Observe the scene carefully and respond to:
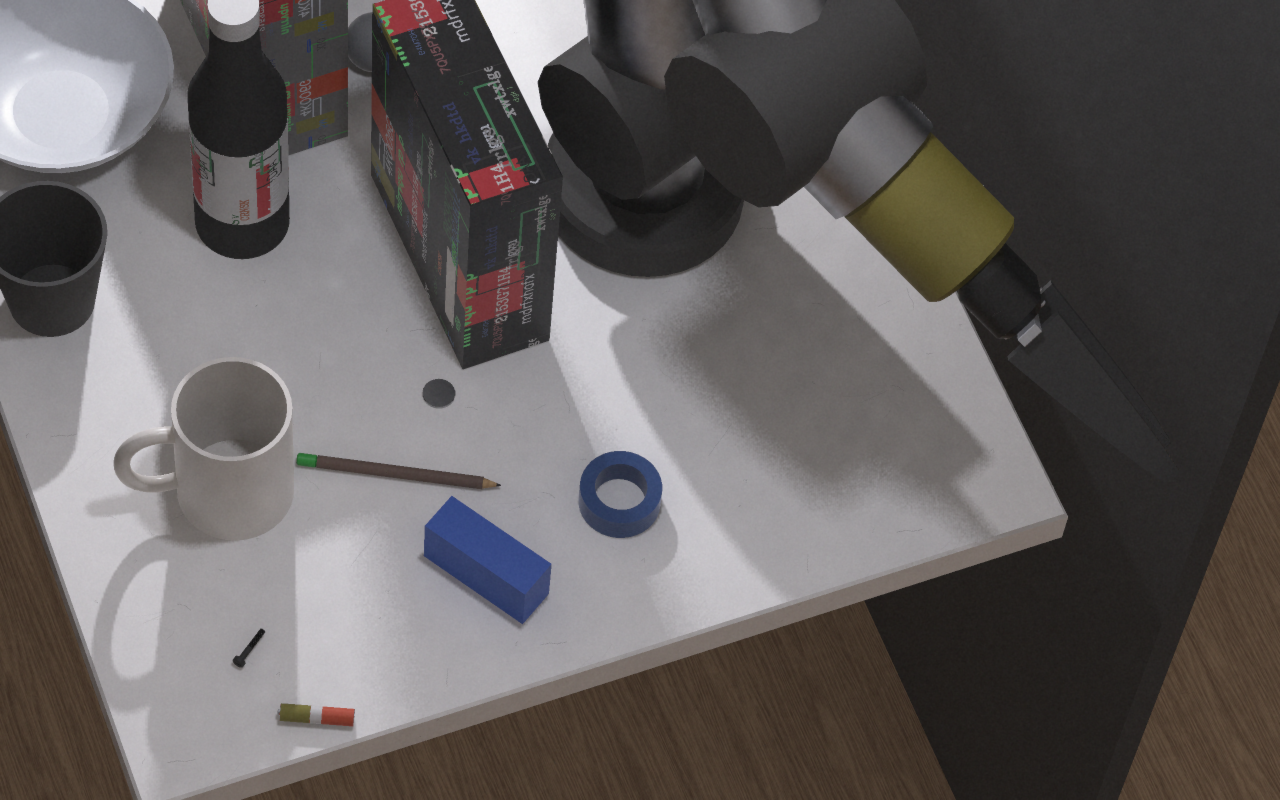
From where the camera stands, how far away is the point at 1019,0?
2599 millimetres

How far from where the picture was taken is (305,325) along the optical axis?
8.322 feet

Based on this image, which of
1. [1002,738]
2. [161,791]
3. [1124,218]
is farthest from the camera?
[1002,738]

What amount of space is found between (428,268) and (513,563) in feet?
0.711

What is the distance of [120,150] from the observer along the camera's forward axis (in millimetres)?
2539

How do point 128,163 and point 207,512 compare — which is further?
point 128,163

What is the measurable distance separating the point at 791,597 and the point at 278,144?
416 mm

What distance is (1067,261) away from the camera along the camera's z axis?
8.705ft

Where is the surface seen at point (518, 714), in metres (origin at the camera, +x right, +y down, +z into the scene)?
(-0.098, 0.253, 3.269)

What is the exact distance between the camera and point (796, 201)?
2.607m

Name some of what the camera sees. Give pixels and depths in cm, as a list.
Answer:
- block [487, 559]: 241.7 cm
- cup [50, 256]: 253.7 cm

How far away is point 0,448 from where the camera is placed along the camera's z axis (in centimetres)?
336.4

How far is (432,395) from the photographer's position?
98.98 inches

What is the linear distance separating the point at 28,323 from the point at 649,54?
42.4cm

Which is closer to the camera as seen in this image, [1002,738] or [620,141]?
[620,141]

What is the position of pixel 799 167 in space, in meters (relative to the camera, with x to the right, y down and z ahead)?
(0.086, -0.126, 2.192)

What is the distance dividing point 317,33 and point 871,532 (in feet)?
1.504

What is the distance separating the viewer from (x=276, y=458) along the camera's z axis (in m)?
2.396
